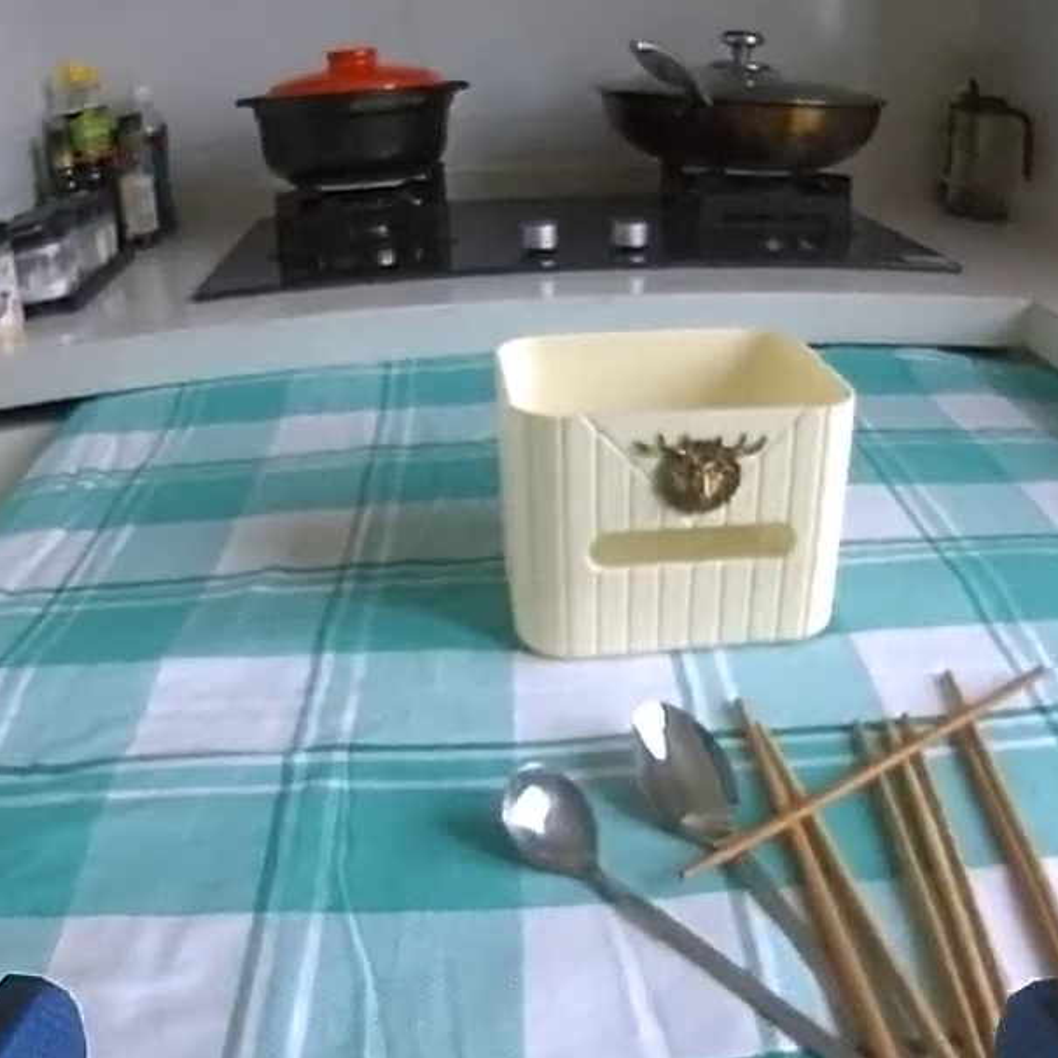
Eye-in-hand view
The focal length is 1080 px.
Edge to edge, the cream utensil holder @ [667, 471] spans 16.0 cm.
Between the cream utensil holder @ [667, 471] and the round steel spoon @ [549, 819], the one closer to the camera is the round steel spoon.
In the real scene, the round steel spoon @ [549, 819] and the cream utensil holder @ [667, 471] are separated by 16.8 cm, point to point.
